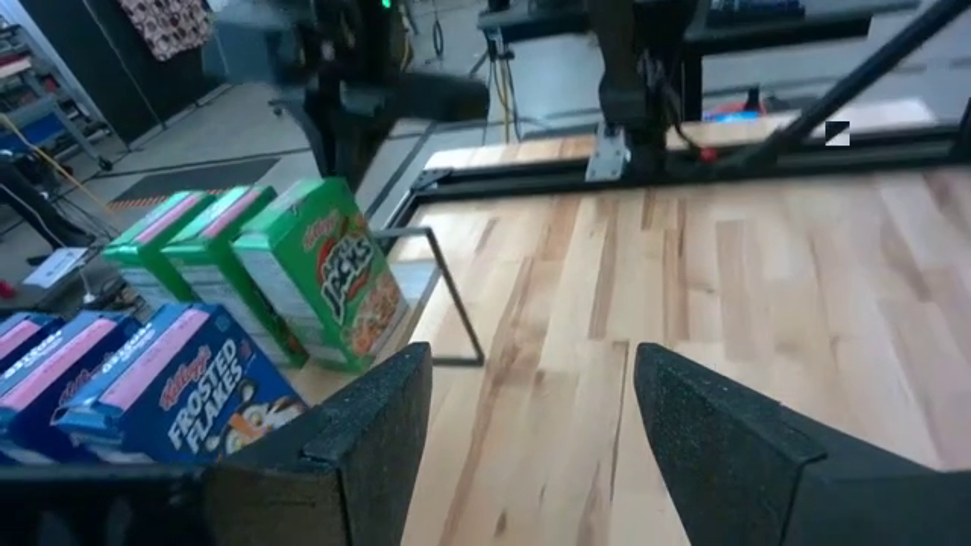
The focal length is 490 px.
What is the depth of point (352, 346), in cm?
33.7
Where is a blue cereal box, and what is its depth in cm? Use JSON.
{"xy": [190, 393], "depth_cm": 22.6}
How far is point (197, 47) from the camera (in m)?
5.357
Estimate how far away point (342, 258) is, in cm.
32.4
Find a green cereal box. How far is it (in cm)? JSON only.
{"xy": [311, 257], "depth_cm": 30.1}
